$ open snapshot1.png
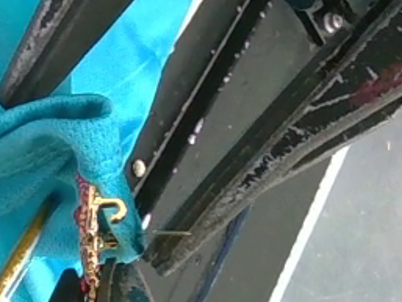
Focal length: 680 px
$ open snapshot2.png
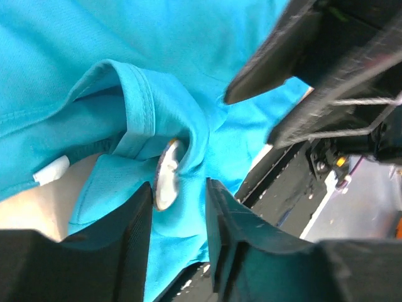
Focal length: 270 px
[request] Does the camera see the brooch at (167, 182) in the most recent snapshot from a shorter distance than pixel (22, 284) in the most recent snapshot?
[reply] no
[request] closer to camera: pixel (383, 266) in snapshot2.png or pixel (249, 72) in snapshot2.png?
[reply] pixel (383, 266) in snapshot2.png
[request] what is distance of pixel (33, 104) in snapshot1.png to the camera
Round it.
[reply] 5 in
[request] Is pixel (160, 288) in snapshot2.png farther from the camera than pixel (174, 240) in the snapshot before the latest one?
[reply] yes
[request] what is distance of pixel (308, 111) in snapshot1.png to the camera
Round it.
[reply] 5 in
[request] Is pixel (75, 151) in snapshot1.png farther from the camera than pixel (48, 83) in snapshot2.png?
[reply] no
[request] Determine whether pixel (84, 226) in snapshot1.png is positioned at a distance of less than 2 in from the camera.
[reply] no
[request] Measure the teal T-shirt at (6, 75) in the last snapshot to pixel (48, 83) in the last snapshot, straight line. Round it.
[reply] 1 in
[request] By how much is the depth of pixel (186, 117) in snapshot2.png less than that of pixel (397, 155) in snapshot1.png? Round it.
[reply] 16 in
